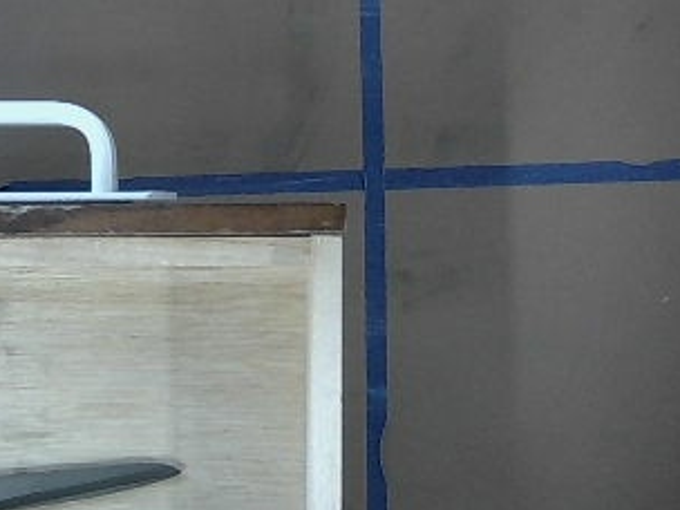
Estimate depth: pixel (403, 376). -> Approx. 51.1 cm.
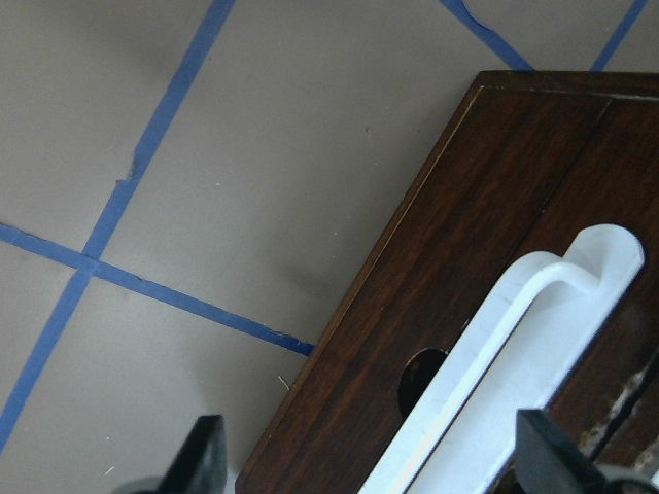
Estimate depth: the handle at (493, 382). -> Approx. 19.7 cm.
